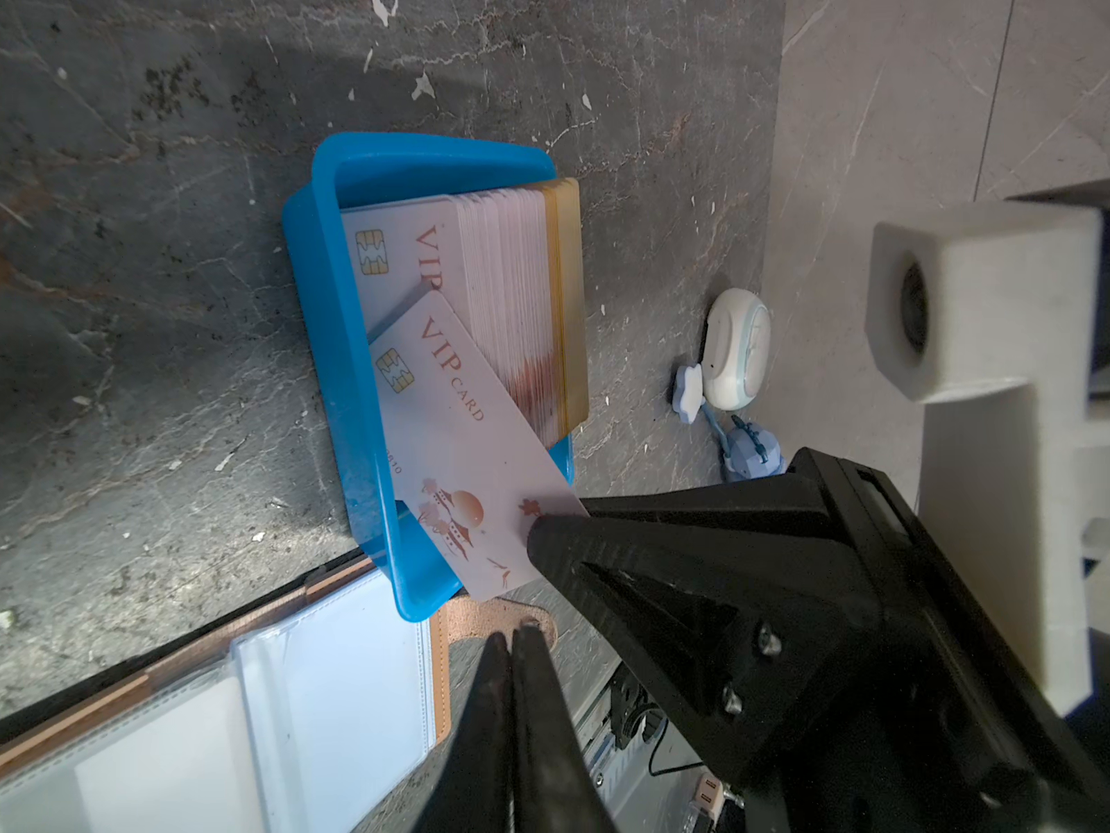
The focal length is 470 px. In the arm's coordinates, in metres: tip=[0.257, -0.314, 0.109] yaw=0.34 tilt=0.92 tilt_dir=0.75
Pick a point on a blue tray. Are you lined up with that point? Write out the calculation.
Blue tray: pixel (329, 324)
Going straight down, the gripper lands at: (297, 533)
Error right in the image ≈ -0.002 m
Error up in the image ≈ 0.064 m
Image right, in the arm's axes = (cos(yaw), sin(yaw)) = (cos(0.34), sin(0.34)) = (0.943, 0.333)
Image up, in the arm's axes = (-sin(yaw), cos(yaw)) = (-0.333, 0.943)
Move = error right * image right + error up * image up = -0.002 * (0.943, 0.333) + 0.064 * (-0.333, 0.943) = (-0.023, 0.060) m
Goal = tip + move = (0.257, -0.314) + (-0.023, 0.060) = (0.234, -0.254) m
Length of the move = sqrt((-0.023)^2 + 0.060^2) = 0.064 m
Lined up (within 0.02 m)? 0.064 >= 0.02, so no
